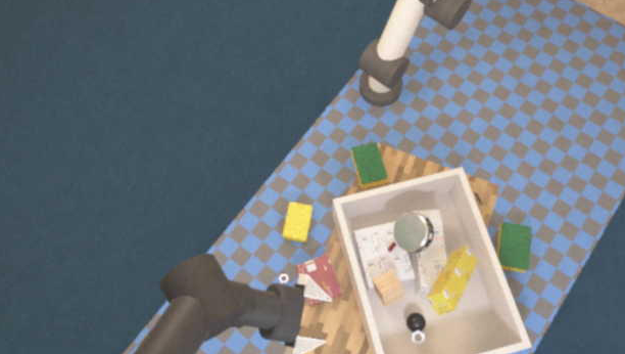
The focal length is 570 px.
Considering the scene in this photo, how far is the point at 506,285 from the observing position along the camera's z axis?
3.817 feet

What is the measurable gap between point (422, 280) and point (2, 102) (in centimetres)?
196.0

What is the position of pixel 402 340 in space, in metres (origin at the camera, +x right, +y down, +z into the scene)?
(0.199, 0.358, 1.242)

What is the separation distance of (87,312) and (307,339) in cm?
135.0

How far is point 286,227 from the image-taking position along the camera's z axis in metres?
1.320

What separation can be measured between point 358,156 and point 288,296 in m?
0.582

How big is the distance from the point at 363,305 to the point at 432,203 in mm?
339

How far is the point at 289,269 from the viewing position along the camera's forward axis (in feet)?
4.312

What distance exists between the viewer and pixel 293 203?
1.342 meters

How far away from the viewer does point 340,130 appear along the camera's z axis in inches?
56.94

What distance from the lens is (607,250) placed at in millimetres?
2018

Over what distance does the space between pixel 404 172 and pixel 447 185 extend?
12.1cm

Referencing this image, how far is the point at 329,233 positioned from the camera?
1344 millimetres

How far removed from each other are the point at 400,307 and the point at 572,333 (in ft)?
3.180

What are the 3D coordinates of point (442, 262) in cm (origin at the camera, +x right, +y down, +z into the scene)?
(28.0, 18.3, 121.4)

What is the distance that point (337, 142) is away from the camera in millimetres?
1433

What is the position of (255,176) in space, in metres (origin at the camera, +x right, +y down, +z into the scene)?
(-0.217, -0.002, 2.172)

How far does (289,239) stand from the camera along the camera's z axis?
1332 millimetres
